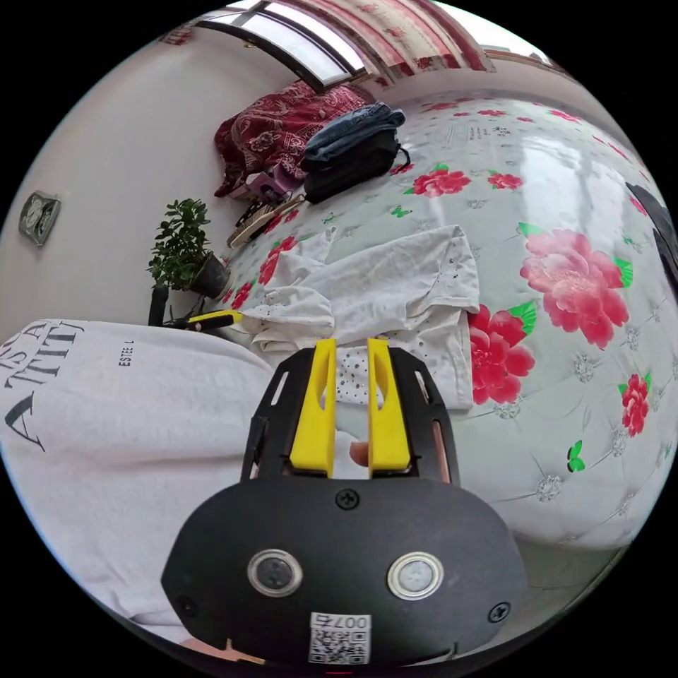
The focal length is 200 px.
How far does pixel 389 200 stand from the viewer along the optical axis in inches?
16.47

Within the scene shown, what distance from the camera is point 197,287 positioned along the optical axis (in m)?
0.75

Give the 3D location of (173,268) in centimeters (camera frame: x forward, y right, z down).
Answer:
(59.0, -64.6, -30.5)

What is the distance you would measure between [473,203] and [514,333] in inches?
11.12

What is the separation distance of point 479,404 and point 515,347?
8.5 cm

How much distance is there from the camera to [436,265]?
0.949ft

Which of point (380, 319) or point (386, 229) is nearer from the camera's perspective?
point (380, 319)

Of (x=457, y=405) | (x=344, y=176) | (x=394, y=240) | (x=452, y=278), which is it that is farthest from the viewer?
(x=344, y=176)

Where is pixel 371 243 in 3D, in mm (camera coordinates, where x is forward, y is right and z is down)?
(393, 75, -220)

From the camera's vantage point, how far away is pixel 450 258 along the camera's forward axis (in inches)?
10.88

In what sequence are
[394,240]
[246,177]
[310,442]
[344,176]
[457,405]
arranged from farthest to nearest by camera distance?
[246,177], [344,176], [394,240], [457,405], [310,442]

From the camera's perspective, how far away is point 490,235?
243 millimetres

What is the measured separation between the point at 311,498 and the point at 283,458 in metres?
0.02

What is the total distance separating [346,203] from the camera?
52.8 cm

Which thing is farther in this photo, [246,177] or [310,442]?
[246,177]

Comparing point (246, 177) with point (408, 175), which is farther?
point (246, 177)

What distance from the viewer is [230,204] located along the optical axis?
40.04 inches

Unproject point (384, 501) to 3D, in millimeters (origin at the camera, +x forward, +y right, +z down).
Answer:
(43, 13, 42)

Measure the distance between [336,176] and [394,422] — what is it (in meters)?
0.76

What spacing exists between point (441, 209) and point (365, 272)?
218mm

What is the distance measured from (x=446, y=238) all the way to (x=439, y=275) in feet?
0.27

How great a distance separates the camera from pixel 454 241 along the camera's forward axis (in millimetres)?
278

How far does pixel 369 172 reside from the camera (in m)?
0.50
